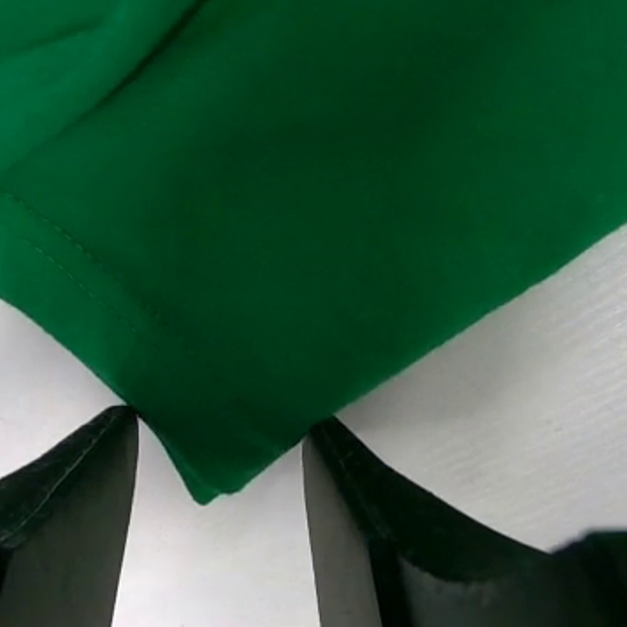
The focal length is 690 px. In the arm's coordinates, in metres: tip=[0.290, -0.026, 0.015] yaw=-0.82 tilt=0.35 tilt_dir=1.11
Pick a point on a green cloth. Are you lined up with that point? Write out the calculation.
Green cloth: pixel (253, 150)
Spot straight below the gripper: (218, 422)
Gap right in the picture ≈ 0.007 m
Gap up in the picture ≈ 0.060 m
Picture right, in the arm's axes = (cos(yaw), sin(yaw)) = (cos(-0.82), sin(-0.82)) = (0.682, -0.731)
Picture up, in the arm's axes = (-sin(yaw), cos(yaw)) = (0.731, 0.682)
Move = gap right × picture right + gap up × picture up = 0.007 × (0.682, -0.731) + 0.060 × (0.731, 0.682) = (0.049, 0.036) m
New position = tip + move = (0.290, -0.026) + (0.049, 0.036) = (0.339, 0.010) m
Length of the move = √(0.049² + 0.036²) = 0.061 m
Lined up (within 0.02 m)? 0.061 ≥ 0.02, so no
